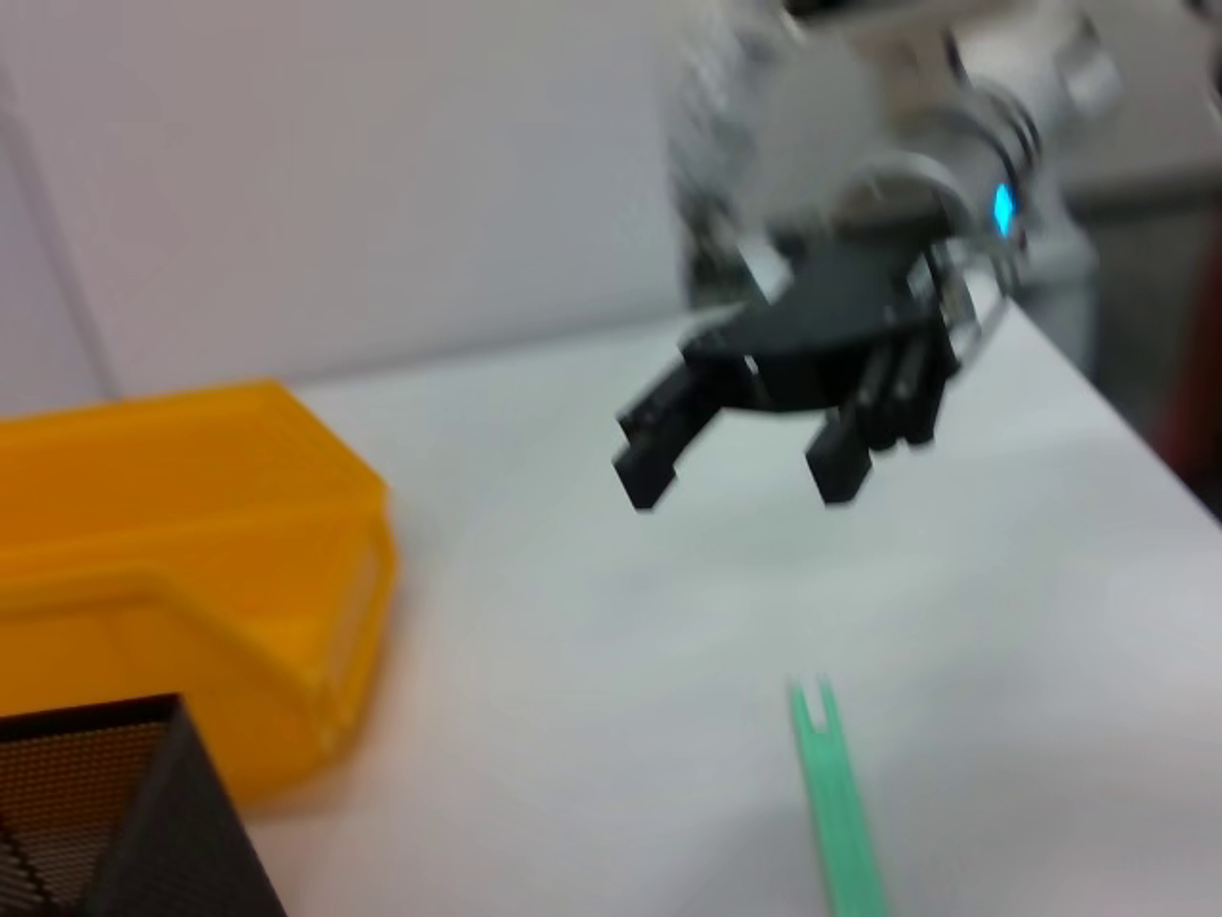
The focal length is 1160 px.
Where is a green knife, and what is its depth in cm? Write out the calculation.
Pixel: (839, 805)
Endpoints: (810, 806), (860, 795)
Size in pixels = √((860 − 810)² + (806 − 795)²) = 51 px
True size ≈ 1.7 cm
Depth = focal length × true size ÷ size in pixels = 1160 × 1.7 ÷ 51 = 38.7 cm
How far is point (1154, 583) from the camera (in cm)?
45.6
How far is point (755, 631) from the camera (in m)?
0.47
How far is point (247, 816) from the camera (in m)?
0.43
